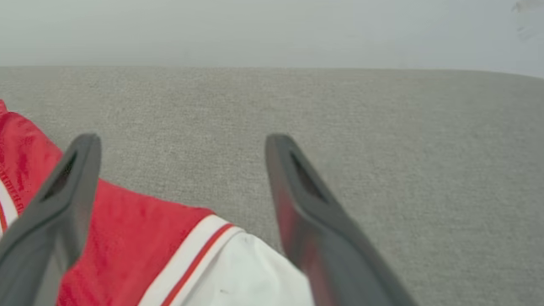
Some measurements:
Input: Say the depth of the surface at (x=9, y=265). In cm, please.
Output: about 6.3 centimetres
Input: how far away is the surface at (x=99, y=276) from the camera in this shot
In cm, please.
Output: about 21.6 centimetres
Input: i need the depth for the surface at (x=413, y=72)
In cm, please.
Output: about 49.5 centimetres
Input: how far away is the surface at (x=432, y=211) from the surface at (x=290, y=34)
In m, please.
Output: about 0.395 metres
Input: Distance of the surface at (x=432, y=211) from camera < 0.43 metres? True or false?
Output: true
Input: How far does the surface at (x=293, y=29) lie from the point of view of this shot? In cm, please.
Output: about 62.2 centimetres
